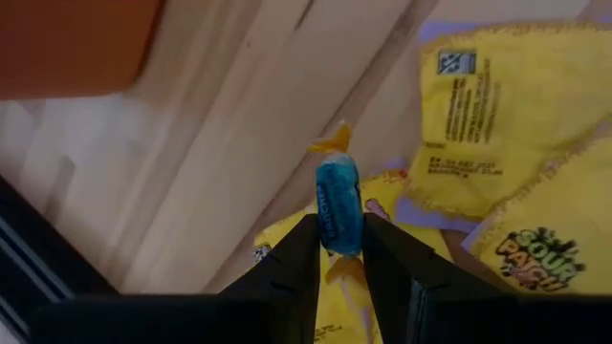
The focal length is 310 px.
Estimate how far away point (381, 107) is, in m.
0.131
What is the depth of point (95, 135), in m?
0.192
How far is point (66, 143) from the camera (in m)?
0.202
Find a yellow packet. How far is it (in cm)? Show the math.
Position in the image: (514, 77)
Endpoints: (509, 25), (509, 196)
Size in the image = 196 − 25 = 171 px
Actual size ≈ 6.0 cm
Distance = focal length × actual size ÷ size in the image = 310 × 6.0 ÷ 171 = 10.9 cm
